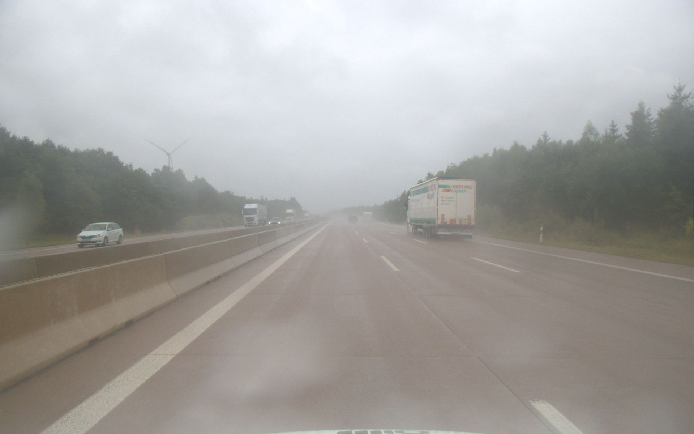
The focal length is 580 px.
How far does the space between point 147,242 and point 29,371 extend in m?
11.0

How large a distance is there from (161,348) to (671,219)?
53.6 m

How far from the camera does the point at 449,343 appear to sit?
7.15 metres

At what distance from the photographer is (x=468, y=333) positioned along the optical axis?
25.0 feet

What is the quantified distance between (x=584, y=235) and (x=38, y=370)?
46.2m

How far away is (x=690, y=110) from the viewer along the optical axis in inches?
2016

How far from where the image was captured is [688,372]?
5.94 meters

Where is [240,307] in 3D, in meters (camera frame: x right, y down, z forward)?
(-1.87, 1.49, 9.73)

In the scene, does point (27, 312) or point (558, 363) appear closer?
point (27, 312)

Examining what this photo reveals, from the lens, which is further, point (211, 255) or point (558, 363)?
point (211, 255)

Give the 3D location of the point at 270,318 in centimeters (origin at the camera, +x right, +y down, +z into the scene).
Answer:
(-123, 151, 876)

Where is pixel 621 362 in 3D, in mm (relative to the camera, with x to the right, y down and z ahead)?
(2873, 1522, 6246)

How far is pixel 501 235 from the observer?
36986 millimetres

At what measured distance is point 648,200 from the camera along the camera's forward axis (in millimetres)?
49639

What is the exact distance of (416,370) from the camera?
586 centimetres

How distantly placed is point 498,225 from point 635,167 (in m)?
18.9

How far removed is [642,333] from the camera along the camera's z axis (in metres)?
7.81

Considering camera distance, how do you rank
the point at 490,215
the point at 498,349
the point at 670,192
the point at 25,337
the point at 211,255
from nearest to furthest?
the point at 25,337 → the point at 498,349 → the point at 211,255 → the point at 490,215 → the point at 670,192

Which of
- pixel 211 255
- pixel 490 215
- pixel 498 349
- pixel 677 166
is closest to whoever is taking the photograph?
pixel 498 349

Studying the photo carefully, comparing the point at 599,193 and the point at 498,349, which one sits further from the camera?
the point at 599,193

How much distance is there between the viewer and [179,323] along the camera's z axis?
8.27 m

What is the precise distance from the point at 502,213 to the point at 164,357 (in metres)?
32.9

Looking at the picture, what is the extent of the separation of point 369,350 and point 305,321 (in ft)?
6.29
